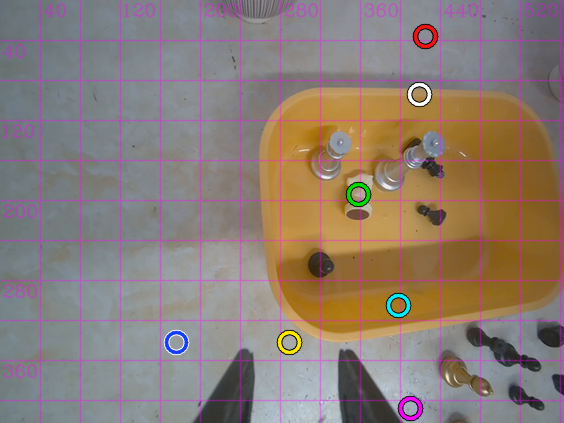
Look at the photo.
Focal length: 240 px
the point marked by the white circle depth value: 180 mm
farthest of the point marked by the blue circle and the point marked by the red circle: the point marked by the red circle
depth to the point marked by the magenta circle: 206 mm
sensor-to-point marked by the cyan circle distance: 192 mm
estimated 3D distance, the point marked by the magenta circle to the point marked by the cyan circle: 99 mm
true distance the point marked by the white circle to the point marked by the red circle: 150 mm
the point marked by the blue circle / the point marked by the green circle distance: 194 mm
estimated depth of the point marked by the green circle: 214 mm
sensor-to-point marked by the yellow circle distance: 202 mm
